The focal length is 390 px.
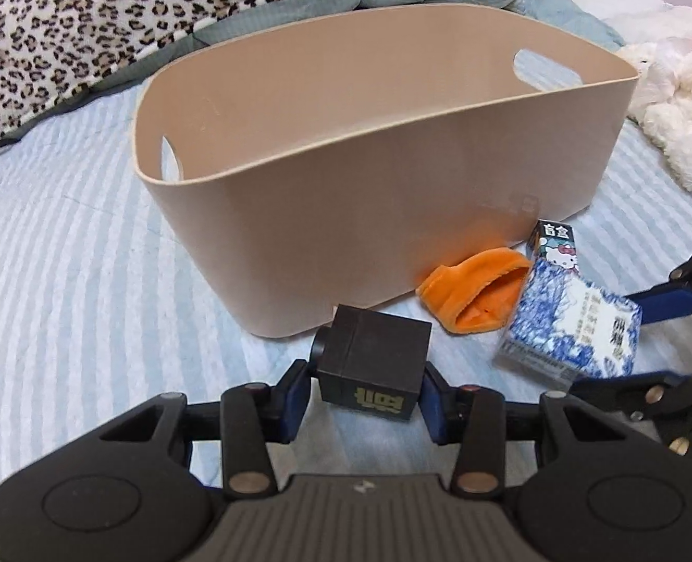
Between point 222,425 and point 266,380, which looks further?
point 266,380

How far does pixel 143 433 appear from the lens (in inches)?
3.22

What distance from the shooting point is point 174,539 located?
4.4 cm

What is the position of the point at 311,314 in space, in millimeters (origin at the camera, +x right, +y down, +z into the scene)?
(-17, 17, 194)

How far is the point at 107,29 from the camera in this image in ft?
1.369

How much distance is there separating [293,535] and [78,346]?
234 mm

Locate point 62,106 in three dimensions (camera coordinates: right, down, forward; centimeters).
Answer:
(-47.9, -28.7, 47.1)

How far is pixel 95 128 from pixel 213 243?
0.462 meters

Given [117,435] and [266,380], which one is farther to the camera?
[266,380]

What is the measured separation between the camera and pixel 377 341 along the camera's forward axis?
0.142 metres

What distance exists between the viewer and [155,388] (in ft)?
0.631

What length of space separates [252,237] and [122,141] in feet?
1.201

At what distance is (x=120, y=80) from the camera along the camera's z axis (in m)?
0.497

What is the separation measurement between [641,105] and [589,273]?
0.256 meters

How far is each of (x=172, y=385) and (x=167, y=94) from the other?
19.1 cm

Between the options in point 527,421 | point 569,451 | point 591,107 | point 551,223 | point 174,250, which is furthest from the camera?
point 174,250

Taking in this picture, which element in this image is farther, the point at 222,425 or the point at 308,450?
the point at 308,450

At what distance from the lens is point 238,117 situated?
11.28 inches

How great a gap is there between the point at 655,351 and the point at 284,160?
22.5 cm

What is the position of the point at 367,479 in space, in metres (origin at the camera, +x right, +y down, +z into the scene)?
(0.003, 0.034, 0.061)

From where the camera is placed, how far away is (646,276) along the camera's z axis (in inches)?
8.16

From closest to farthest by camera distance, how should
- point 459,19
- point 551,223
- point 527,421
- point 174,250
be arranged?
point 527,421 → point 551,223 → point 174,250 → point 459,19

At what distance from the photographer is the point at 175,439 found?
7.7 centimetres
